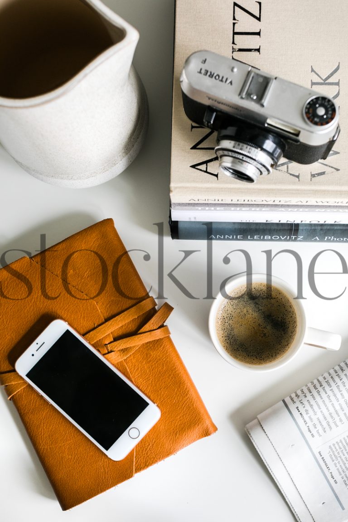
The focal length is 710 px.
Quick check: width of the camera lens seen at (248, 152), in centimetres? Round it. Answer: 5cm
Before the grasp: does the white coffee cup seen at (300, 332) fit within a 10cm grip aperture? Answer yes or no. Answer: yes
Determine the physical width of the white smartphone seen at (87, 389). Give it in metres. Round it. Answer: 0.06m, roughly.
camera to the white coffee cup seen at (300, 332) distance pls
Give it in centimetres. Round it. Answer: Somewhere near 62cm.
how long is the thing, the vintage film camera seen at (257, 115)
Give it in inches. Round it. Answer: It measures roughly 5in.
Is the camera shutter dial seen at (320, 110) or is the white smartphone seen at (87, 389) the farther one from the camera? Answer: Probably the white smartphone.
